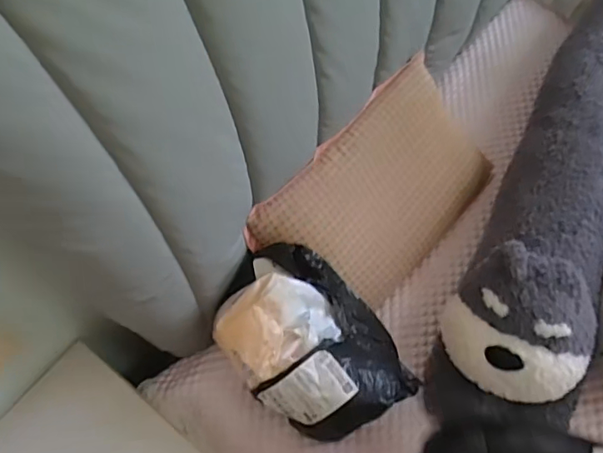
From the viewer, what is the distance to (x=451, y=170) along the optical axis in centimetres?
91.8

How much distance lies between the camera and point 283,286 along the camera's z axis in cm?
73.1

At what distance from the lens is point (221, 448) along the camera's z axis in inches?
32.23

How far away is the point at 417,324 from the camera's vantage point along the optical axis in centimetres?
88.4

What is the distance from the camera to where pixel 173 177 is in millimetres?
564

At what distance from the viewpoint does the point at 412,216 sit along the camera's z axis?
2.922 ft

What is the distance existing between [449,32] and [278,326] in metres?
0.603

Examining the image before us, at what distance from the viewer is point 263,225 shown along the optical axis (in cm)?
77.9

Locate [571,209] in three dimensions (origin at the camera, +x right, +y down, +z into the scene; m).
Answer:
(0.408, -0.026, 0.800)

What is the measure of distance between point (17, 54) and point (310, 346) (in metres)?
0.512

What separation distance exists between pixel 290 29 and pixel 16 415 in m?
0.675

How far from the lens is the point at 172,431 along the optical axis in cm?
79.6

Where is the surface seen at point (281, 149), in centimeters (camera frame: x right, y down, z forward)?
(-2.7, -10.5, 72.1)

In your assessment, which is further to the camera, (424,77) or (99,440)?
(424,77)

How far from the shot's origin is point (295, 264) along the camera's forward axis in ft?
2.491

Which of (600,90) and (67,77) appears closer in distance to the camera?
(67,77)

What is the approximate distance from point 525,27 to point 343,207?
64.6cm

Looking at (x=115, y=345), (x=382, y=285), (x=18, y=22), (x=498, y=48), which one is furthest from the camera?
(x=498, y=48)

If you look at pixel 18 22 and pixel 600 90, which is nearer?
pixel 18 22

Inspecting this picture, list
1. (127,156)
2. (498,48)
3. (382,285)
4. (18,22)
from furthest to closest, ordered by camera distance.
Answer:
(498,48), (382,285), (127,156), (18,22)

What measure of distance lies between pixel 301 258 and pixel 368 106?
0.285 metres

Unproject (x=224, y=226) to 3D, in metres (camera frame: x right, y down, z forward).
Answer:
(-0.103, -0.001, 0.712)

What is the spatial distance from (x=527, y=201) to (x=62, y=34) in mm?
684
